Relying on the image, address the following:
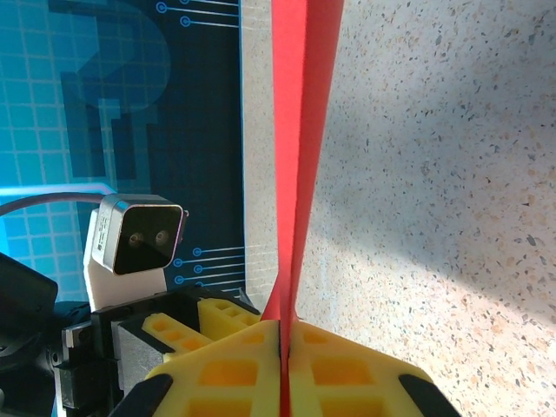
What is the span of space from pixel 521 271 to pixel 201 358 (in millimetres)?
152

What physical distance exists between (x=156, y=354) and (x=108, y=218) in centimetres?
8.2

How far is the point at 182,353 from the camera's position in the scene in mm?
149

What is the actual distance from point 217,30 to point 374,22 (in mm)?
452

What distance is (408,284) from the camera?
0.227 meters

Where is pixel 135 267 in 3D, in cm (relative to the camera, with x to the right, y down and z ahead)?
(-8.4, 3.2, 19.7)

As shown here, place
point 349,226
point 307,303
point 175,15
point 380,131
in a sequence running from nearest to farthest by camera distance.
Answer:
point 380,131
point 349,226
point 307,303
point 175,15

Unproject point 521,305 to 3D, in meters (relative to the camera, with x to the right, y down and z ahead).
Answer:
(0.111, 0.043, 0.155)

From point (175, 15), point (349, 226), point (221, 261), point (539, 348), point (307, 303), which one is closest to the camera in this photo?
point (539, 348)

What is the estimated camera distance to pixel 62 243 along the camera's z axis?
602mm

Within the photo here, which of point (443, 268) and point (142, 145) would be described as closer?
point (443, 268)

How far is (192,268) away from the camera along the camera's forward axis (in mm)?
679

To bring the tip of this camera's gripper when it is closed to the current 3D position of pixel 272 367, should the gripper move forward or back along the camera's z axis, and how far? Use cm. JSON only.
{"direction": "back", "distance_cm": 2.8}

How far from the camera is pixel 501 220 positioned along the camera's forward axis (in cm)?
16.1

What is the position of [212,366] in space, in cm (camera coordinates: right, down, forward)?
(-1.4, 3.1, 6.9)

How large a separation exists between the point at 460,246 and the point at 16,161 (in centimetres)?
66.7

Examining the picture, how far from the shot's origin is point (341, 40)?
28.5cm

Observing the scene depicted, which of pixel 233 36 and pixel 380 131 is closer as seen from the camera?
pixel 380 131

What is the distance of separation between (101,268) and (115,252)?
0.019 metres

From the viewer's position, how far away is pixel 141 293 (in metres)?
0.207

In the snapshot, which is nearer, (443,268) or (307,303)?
(443,268)

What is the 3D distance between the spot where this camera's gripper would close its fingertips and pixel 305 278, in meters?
0.305

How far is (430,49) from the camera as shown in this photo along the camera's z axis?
0.640 feet

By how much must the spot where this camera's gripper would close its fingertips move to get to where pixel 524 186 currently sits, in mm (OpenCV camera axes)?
(108, -46, 57)

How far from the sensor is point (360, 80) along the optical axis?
0.262 metres

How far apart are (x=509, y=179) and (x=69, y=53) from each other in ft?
2.141

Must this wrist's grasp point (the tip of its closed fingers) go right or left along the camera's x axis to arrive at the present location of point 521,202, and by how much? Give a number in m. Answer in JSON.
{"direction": "right", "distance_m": 0.108}
